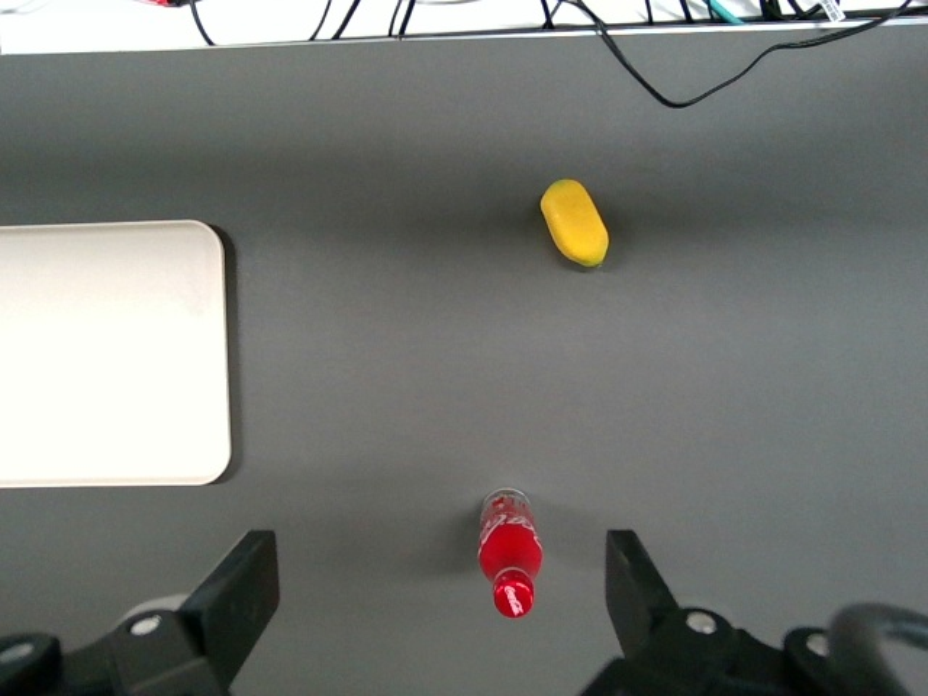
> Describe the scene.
A small bottle and a yellow object lie on a plain grey surface, with a pale tray at the left. Black gripper fingers reach in from the bottom corners. Dark cables run along the top edge against a bright background.
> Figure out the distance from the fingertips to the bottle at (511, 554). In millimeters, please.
~278 mm.
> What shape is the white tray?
It looks like a rectangle with rounded corners.
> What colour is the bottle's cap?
Red
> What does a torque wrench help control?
How tightly a bolt is turned
